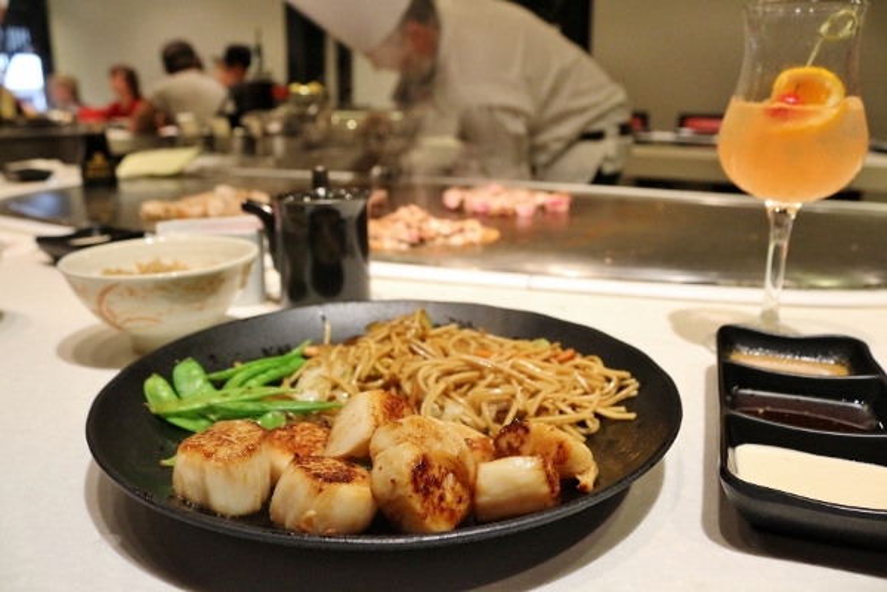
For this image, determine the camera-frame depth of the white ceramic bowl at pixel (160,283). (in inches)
Roughly 24.1in from the viewpoint.
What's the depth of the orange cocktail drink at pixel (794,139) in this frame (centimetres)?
The orange cocktail drink at pixel (794,139) sits about 61.2cm away.
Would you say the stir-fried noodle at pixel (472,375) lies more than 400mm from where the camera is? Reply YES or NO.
YES
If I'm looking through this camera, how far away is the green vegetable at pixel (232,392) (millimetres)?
Depth: 552mm.
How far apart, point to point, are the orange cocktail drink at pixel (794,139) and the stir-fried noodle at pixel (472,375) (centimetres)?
My estimate is 21.9cm.
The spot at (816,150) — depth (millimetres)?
613mm or so.
